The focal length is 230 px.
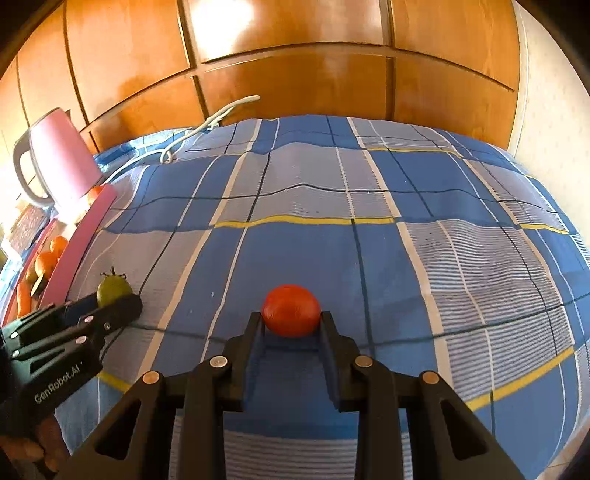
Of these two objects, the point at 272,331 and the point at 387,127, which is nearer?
the point at 272,331

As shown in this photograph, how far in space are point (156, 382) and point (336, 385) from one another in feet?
0.21

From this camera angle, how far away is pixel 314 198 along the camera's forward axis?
20.9cm

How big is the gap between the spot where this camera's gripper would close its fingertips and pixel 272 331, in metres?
0.02

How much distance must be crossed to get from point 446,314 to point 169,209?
283mm

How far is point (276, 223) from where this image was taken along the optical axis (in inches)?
7.57

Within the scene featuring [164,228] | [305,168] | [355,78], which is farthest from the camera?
[355,78]

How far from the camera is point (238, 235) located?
0.19m

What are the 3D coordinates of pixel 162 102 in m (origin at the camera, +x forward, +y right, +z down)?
(0.358, -0.288, -0.348)

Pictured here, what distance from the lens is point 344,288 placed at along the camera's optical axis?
14.0 cm

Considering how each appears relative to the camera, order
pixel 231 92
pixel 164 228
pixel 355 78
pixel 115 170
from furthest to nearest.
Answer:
pixel 115 170 > pixel 231 92 > pixel 355 78 > pixel 164 228

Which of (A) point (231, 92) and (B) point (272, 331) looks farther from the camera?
(A) point (231, 92)

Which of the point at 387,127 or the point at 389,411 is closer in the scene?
the point at 389,411

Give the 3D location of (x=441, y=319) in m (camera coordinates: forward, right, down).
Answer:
(0.112, 0.092, 0.037)

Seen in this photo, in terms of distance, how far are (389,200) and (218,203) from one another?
174mm

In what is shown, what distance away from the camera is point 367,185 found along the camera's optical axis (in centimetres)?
21.7

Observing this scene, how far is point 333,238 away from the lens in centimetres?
17.2

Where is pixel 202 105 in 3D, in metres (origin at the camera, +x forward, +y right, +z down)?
(0.380, -0.188, -0.325)

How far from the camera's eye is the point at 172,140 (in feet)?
1.33

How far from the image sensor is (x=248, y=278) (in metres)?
0.15

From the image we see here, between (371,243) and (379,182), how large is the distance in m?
0.09

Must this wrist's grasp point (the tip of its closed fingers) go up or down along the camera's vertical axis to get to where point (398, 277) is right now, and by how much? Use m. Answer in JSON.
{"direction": "up", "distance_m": 0.023}

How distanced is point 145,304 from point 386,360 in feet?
0.56

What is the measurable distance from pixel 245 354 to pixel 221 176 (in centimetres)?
23.3

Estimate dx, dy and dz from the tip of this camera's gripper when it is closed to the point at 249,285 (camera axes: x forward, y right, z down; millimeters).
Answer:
(22, -29, -17)

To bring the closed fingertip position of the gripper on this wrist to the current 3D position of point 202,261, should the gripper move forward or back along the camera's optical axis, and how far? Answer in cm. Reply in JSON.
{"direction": "forward", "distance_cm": 4.3}

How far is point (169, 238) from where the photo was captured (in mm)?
199
